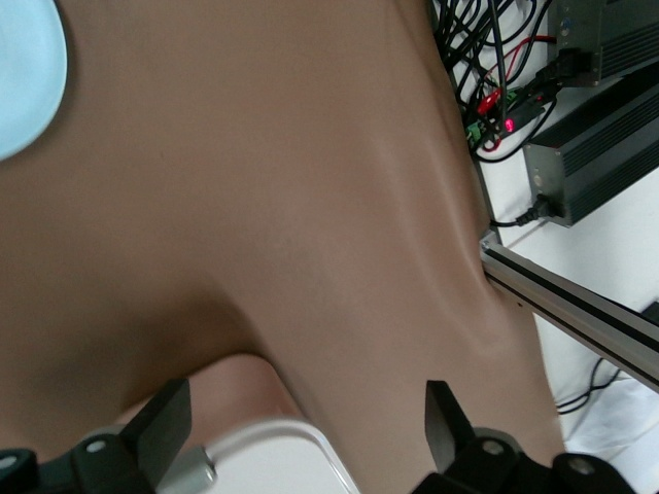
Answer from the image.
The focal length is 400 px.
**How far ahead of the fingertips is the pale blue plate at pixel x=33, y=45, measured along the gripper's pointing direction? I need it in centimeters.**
About 14.4 cm

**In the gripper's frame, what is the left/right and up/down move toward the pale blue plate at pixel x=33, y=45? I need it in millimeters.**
Left by 209 mm / up by 201 mm

